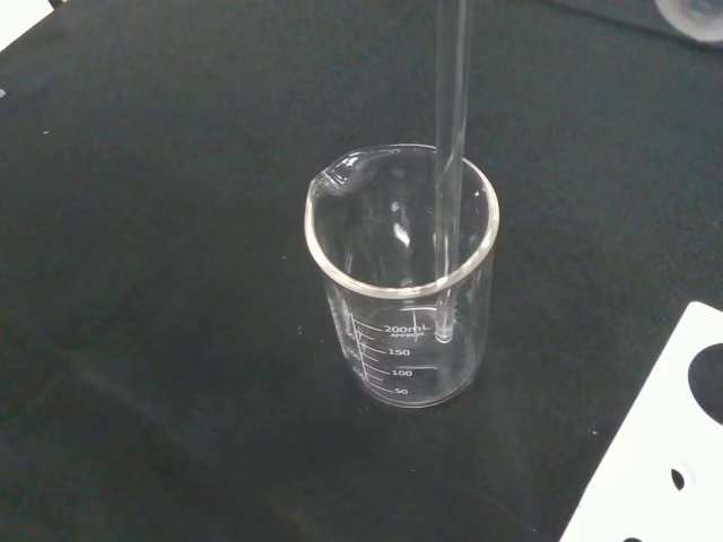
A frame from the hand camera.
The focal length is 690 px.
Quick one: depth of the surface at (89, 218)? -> 38.8 centimetres from the camera.
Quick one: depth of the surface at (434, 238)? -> 28.3 centimetres from the camera.
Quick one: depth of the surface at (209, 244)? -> 36.9 centimetres from the camera.
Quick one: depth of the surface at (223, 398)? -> 31.4 centimetres from the camera.
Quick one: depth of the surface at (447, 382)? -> 28.9 centimetres from the camera.
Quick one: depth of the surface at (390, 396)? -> 29.7 centimetres from the camera.
